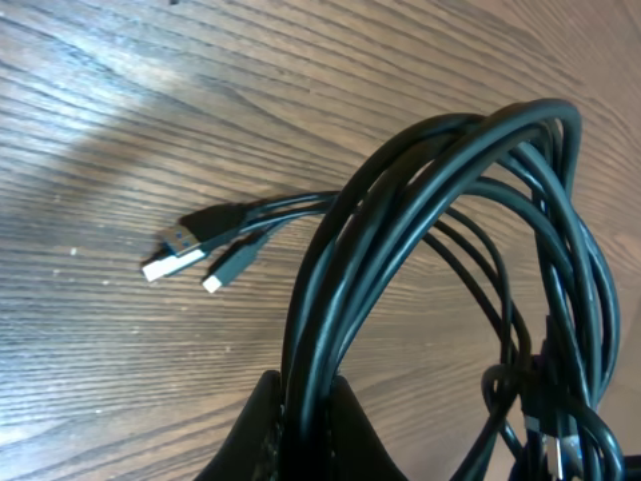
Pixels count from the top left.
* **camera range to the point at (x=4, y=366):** 172 mm
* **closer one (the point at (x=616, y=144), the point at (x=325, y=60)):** The point at (x=325, y=60)
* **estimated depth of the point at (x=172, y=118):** 188 mm
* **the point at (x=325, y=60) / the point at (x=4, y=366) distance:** 204 mm
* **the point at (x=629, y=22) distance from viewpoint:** 445 mm
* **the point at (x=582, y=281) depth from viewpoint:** 127 mm
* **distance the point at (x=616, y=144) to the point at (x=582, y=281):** 483 mm
